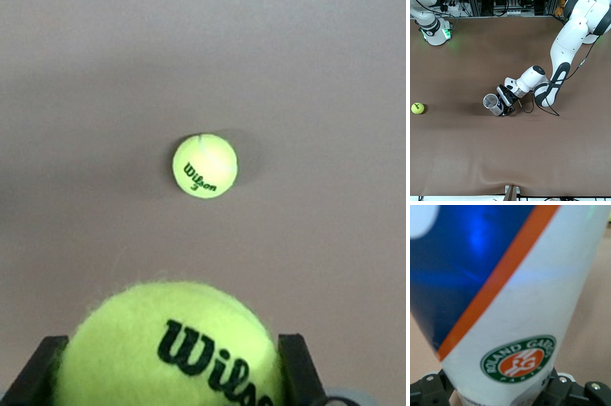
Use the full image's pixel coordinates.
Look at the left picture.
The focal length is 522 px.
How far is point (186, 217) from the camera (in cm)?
60.1
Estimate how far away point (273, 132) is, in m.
0.58
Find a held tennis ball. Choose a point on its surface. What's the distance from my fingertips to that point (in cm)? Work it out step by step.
Where the fingertips would meet: at (173, 355), depth ≈ 16.4 cm
Held tennis ball: at (169, 385), depth ≈ 11.6 cm
Ahead = object depth - fingertip depth = 11.6 - 16.4 = -4.8 cm
Right of the fingertips ≈ 0.2 cm
Down from the fingertips ≈ -1.1 cm
Straight-line distance = √(ahead² + right² + down²) = √((-4.8)² + 0.2² + (-1.1)²) = 4.9 cm
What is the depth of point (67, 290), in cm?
62.1
